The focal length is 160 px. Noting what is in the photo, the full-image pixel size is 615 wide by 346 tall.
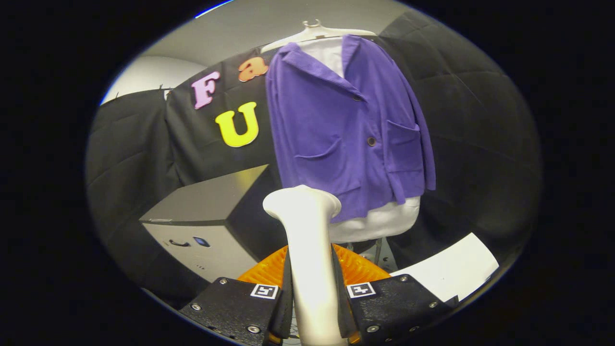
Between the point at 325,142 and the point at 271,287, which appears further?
the point at 325,142

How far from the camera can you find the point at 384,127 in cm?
32.3

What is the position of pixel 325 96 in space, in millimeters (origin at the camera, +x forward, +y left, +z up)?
(333, -34, 231)

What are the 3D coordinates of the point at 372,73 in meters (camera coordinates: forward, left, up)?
(0.290, -0.155, 0.308)

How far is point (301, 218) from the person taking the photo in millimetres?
133

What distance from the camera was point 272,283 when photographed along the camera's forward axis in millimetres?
76

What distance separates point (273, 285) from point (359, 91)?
0.420 meters

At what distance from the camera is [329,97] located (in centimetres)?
33.3

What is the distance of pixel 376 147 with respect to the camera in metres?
0.347

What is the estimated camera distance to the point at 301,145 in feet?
1.285

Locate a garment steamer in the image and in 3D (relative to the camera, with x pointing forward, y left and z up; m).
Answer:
(307, 250), at (0.110, 0.003, -0.062)

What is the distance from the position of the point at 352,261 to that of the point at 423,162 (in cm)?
39.3

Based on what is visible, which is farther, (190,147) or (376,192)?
(190,147)

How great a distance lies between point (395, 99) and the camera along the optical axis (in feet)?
0.995

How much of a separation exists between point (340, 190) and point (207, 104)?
1137 millimetres

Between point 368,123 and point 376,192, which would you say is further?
point 376,192

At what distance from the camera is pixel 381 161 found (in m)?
0.353

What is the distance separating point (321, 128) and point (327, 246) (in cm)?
32.6
